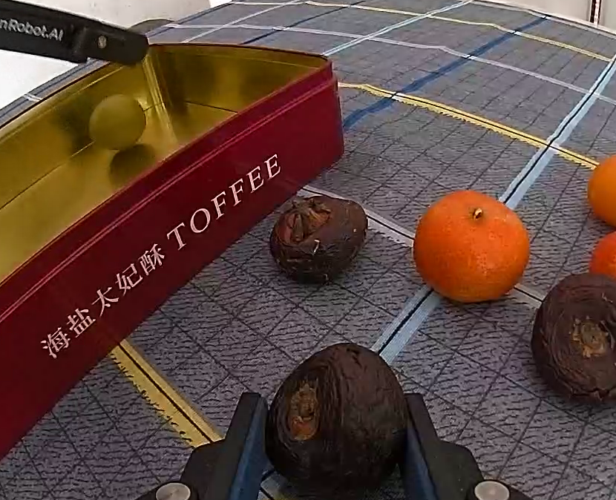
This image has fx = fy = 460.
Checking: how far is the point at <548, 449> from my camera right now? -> 0.107 m
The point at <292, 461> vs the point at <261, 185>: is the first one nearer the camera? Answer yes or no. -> Yes
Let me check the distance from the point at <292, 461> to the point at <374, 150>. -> 0.170 m
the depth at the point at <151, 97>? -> 0.311 m
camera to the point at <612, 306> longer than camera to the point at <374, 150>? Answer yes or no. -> No
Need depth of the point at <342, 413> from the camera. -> 0.094 m
